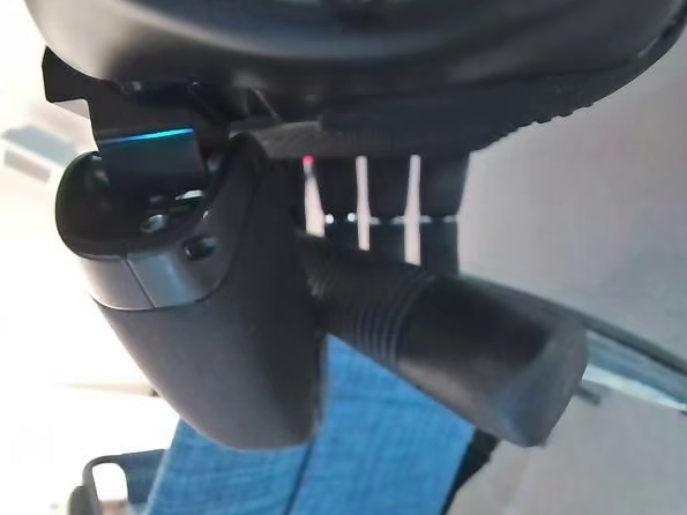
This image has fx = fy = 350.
Looking at this photo, what's the depth of point (352, 125) (centimeters)? No need to be exact. Tell me briefly.
Estimated at 7cm.

If I'm looking through this camera, how far away is point (270, 346) (centimeters)? No need to be exact. Tell me briefly.
About 7cm from the camera.

Along the viewing direction, how far away is point (319, 331) (centimeters)? No need to be exact. Tell me briefly.
Around 9cm.

How much distance lies between point (352, 125) and point (468, 396), point to point (centimeters)? No need to be exact. Tell me briefly.
Straight line: 6cm.

Which sits closer to the camera, point (374, 154) or point (551, 30), in this frame? Answer in a sentence.
The nearer one is point (551, 30).

Tell me the distance from the viewpoint to point (94, 159). Give it in centimeters. No need to be exact. Tell me briefly.
6cm from the camera.

Range to point (468, 396) (centimeters)? No need to be exact. Tell me briefly.
8cm from the camera.

